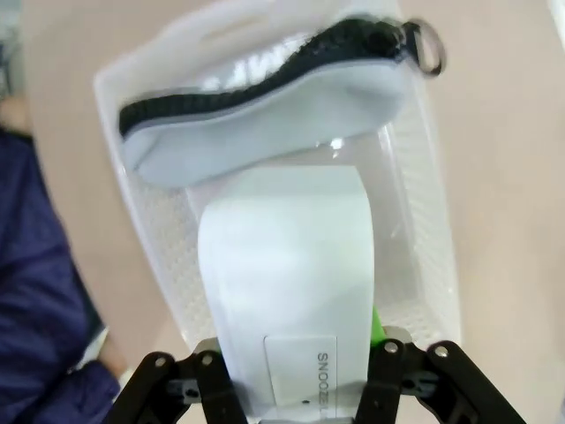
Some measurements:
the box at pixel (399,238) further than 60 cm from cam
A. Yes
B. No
B. No

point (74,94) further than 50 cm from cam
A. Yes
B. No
B. No

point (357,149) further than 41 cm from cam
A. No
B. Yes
A. No

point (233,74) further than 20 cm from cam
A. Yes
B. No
A. Yes

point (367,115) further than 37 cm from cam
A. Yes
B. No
B. No

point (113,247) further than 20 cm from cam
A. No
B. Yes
B. Yes

